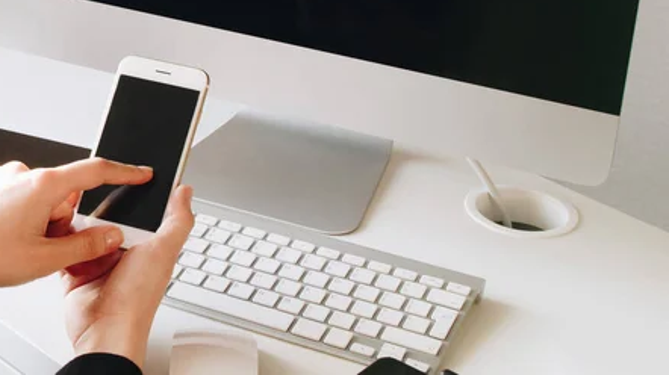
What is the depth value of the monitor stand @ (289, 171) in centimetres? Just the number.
127.3
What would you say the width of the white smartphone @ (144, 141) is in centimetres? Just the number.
6.8
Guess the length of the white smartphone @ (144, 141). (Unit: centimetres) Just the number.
13.9
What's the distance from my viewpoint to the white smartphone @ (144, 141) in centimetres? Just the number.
109.5
